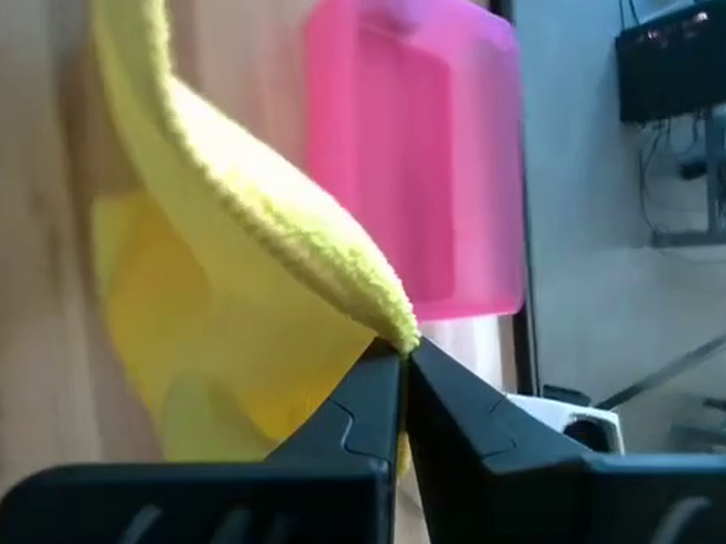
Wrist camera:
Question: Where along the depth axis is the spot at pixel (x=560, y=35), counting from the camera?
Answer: ~2320 mm

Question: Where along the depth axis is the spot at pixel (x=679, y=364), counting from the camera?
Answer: ~3130 mm

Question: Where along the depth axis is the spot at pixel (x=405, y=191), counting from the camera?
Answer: ~453 mm

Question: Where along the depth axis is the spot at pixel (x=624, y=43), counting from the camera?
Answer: ~2667 mm

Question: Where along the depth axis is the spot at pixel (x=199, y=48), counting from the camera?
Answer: ~332 mm

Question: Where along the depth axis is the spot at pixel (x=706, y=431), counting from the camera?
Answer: ~3210 mm

